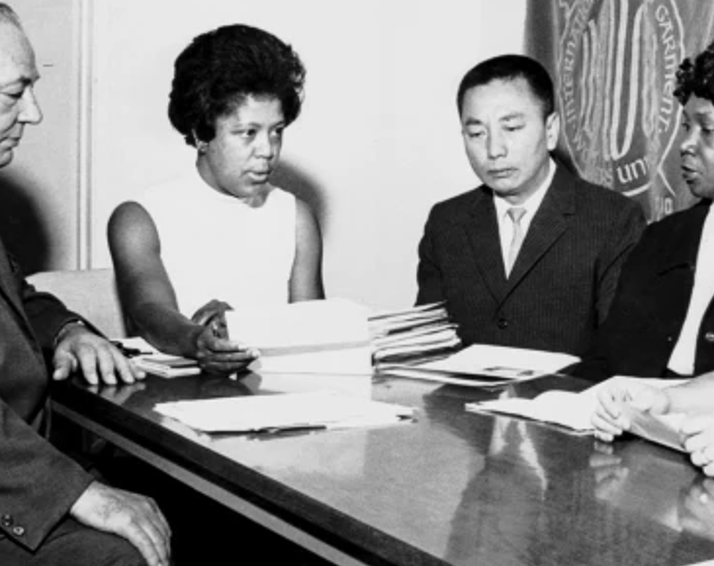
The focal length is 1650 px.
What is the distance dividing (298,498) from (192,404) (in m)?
0.72

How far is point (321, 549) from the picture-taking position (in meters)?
2.31

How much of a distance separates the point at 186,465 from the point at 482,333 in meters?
1.31

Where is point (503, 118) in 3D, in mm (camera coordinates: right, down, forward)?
(351, -393, 3932)

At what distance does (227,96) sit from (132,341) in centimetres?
61

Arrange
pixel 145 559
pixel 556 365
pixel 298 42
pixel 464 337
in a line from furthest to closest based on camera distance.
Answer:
pixel 298 42
pixel 464 337
pixel 556 365
pixel 145 559

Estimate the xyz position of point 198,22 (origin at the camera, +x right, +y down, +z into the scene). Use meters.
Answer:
(-0.49, -0.80, 5.09)

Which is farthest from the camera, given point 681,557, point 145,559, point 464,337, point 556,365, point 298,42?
point 298,42

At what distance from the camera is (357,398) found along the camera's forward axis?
3.05 meters

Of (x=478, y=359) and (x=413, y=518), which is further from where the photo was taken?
(x=478, y=359)

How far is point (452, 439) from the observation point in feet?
8.85

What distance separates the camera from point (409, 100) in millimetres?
5497

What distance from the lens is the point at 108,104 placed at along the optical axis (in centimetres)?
498

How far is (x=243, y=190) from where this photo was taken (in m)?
3.94

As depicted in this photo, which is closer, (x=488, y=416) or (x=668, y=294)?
(x=488, y=416)

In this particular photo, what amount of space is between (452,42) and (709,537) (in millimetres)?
3693

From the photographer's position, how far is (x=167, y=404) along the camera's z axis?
304cm

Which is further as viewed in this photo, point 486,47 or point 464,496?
point 486,47

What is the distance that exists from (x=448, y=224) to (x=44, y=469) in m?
1.63

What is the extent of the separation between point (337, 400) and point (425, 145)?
105 inches

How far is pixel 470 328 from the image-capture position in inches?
158

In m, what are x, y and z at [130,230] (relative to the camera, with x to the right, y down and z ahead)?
(-0.53, -0.12, 3.86)

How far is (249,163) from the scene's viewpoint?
3.89 m
